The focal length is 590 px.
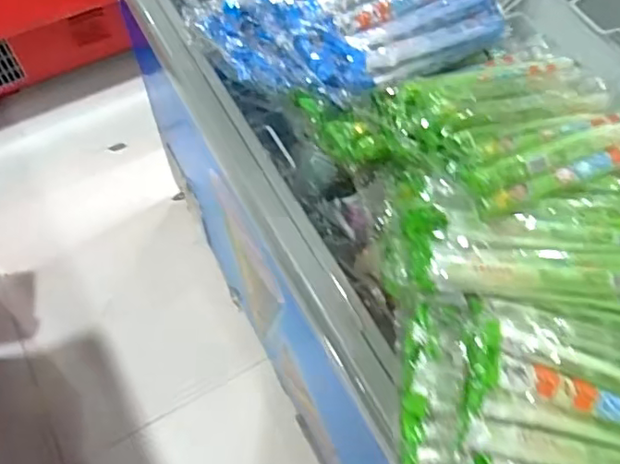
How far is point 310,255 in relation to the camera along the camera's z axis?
27.57 inches

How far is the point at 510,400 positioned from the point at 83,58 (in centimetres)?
162.6

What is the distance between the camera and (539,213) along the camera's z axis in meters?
0.610

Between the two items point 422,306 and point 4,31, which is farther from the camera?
point 4,31

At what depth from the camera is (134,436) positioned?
136.8 cm

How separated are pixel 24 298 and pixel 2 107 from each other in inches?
27.22

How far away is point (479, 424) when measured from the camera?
1.689 ft

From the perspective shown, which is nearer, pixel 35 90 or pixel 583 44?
pixel 583 44

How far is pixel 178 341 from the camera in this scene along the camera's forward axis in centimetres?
146.0

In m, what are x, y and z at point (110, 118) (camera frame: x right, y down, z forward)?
(-0.613, -0.351, 1.810)

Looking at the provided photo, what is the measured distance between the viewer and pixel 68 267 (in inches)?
62.24

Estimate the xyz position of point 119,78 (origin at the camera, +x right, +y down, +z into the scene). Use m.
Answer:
(-0.592, -0.480, 1.826)

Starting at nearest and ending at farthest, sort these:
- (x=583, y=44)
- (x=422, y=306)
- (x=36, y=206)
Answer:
1. (x=422, y=306)
2. (x=583, y=44)
3. (x=36, y=206)

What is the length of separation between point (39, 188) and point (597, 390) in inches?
61.41

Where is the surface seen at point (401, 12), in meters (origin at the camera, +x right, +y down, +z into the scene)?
(0.113, -0.272, 0.713)

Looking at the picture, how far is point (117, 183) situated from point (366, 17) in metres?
1.210

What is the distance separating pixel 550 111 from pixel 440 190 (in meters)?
0.203

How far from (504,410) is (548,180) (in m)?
0.235

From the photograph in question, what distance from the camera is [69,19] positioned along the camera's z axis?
1.618m

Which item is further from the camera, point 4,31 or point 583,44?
point 4,31

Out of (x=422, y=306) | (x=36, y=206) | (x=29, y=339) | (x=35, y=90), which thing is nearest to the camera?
(x=422, y=306)

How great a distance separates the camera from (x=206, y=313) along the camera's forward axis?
150.7cm

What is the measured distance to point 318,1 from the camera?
680mm
